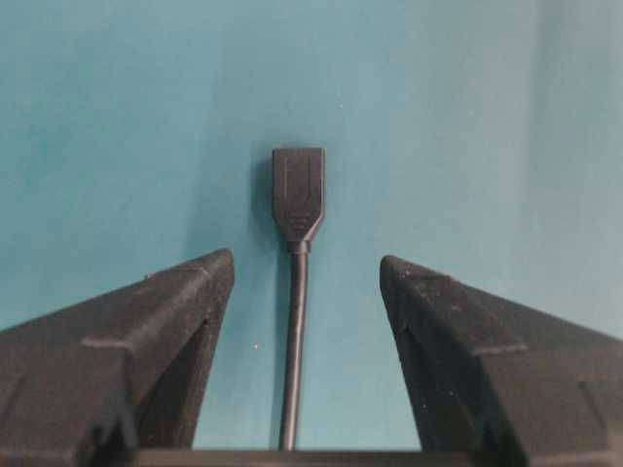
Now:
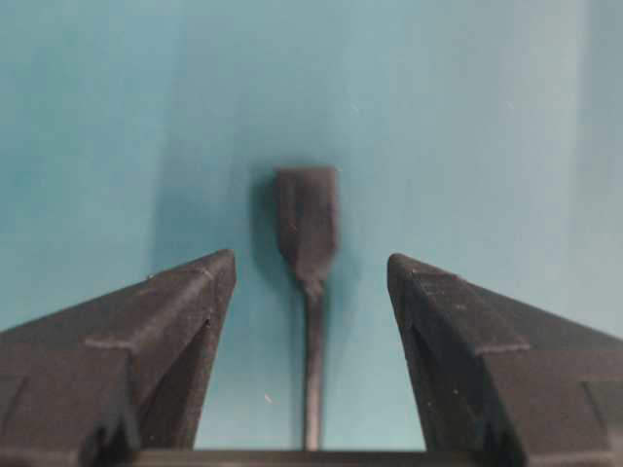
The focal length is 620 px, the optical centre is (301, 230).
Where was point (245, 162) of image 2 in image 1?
[266, 138]
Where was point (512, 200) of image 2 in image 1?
[502, 182]
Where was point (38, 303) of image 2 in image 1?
[69, 257]
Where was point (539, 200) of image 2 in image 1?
[526, 183]
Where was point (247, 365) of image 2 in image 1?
[260, 322]
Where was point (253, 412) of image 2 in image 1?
[264, 366]
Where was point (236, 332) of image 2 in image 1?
[251, 291]
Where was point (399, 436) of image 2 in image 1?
[399, 394]
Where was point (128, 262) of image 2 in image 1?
[155, 223]
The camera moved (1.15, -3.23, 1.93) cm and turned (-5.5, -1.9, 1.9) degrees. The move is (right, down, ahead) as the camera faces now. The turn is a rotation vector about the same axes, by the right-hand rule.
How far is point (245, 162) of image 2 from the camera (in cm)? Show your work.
Same point in image 1: (266, 138)
Lens distortion: small
Corrected for the turn = (266, 138) rotated by (5.5, 1.9, -1.9) degrees = (282, 77)
Parallax in y = 77 - 162 = -85 px
Pixels from centre = 77 - 230 = -153 px
Depth = (focal length · move down - pixels from centre · move ahead) / parallax = (620 · (-3.23) - (-153) · 1.93) / (-85) = (-2002.6 - (-295.29)) / (-85) = -1707.31 / (-85) = 20.1 cm
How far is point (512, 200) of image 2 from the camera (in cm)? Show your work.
Same point in image 1: (502, 182)
Lens distortion: small
Corrected for the turn = (502, 182) rotated by (5.5, 1.9, -1.9) degrees = (525, 113)
Parallax in y = 113 - 200 = -87 px
Pixels from centre = 113 - 230 = -117 px
Depth = (focal length · move down - pixels from centre · move ahead) / parallax = (620 · (-3.23) - (-117) · 1.93) / (-87) = (-2002.6 - (-225.81)) / (-87) = -1776.79 / (-87) = 20.4 cm
